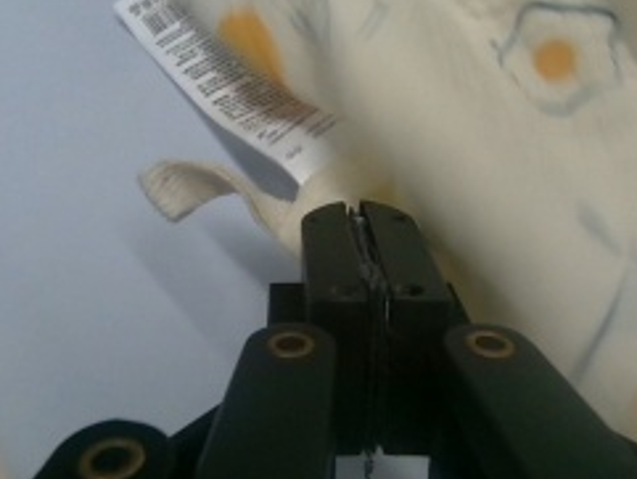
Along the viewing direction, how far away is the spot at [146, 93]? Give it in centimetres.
It's roughly 16.5 centimetres from the lens.
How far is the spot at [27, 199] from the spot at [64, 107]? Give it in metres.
About 0.030 metres apart.
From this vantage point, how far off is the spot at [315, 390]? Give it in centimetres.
The depth is 6.4 centimetres.
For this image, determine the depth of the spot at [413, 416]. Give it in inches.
Estimated at 3.1 inches.
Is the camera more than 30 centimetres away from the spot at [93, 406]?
No.
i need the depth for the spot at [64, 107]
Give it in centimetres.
Its depth is about 16.4 centimetres.
